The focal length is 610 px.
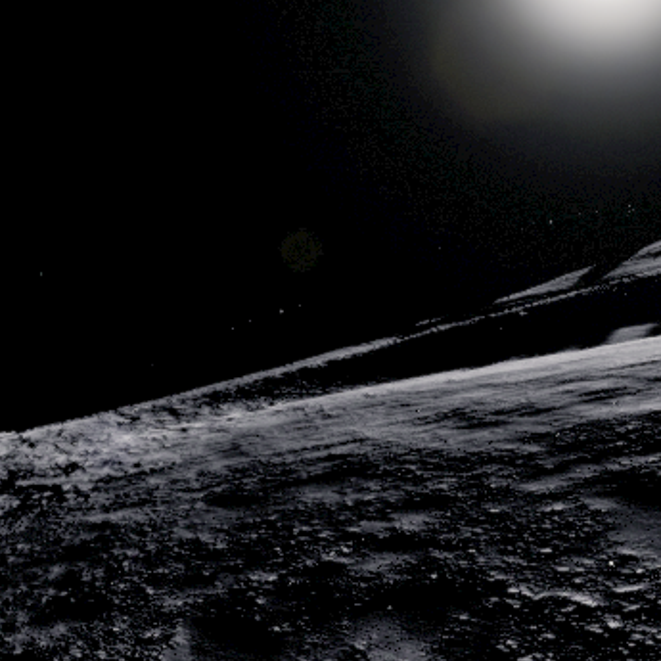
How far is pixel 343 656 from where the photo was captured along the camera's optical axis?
4743mm

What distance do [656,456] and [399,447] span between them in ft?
12.4

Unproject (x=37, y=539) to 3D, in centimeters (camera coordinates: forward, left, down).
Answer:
(1010, 524, 378)

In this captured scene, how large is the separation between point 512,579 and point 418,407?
835 centimetres

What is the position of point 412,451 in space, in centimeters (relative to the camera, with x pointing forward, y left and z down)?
(967, -114, 188)

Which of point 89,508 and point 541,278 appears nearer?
point 89,508

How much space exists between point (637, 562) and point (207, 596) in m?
3.89

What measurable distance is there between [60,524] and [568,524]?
28.6ft

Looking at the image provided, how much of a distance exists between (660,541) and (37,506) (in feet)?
39.1

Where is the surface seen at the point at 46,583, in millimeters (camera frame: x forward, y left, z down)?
(7862, 3938, 3550)

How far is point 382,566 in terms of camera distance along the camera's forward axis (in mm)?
6055

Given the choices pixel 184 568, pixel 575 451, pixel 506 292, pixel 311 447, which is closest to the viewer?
pixel 184 568

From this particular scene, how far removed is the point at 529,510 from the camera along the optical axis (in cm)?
655

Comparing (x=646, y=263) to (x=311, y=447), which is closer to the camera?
(x=311, y=447)

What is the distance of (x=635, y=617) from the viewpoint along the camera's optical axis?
4483 mm

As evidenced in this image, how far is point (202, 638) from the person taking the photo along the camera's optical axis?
546 centimetres

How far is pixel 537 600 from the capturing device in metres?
4.92

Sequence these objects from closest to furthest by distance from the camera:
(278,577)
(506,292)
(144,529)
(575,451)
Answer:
(278,577) < (575,451) < (144,529) < (506,292)

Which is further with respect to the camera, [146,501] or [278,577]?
[146,501]

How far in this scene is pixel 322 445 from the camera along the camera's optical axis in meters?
11.9

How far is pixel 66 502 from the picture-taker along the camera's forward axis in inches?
489

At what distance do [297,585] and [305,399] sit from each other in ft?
57.2

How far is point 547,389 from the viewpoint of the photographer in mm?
11905
